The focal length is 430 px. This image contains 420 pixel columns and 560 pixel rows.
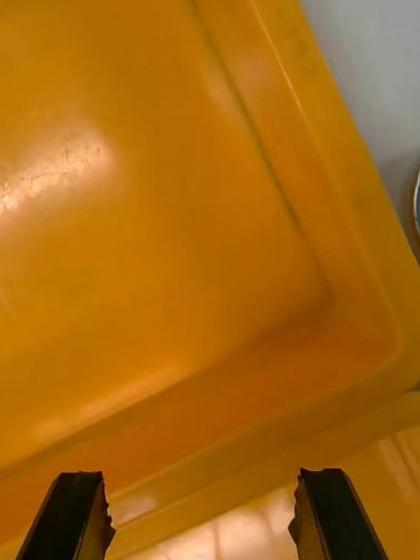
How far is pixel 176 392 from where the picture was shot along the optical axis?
226 mm

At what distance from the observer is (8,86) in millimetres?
201

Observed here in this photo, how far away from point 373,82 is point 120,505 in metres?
0.221

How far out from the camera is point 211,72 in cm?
20.2

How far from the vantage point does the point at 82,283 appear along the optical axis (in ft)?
0.719

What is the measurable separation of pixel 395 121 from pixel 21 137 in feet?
0.596

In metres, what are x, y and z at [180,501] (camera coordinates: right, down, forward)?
(-0.012, 0.089, 0.172)

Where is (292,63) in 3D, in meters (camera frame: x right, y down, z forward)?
(0.027, -0.071, 0.141)

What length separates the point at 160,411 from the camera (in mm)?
216

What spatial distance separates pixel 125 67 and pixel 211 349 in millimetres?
145

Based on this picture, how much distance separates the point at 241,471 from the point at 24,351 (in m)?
0.129

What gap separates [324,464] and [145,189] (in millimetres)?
146

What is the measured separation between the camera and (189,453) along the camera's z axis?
170 mm

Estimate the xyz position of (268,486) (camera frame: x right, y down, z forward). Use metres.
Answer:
(0.023, 0.082, 0.172)

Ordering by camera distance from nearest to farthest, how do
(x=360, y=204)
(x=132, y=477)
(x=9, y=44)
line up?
(x=360, y=204) → (x=132, y=477) → (x=9, y=44)

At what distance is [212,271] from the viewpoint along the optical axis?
8.66 inches

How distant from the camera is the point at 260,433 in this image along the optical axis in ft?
0.548

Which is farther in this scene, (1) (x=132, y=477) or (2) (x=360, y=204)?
(1) (x=132, y=477)

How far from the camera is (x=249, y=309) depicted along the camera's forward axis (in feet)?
0.734

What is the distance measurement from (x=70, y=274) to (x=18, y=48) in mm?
109

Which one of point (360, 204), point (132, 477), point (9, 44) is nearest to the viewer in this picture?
point (360, 204)

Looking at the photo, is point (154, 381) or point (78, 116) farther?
point (154, 381)

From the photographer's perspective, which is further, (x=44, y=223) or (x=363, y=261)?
(x=44, y=223)
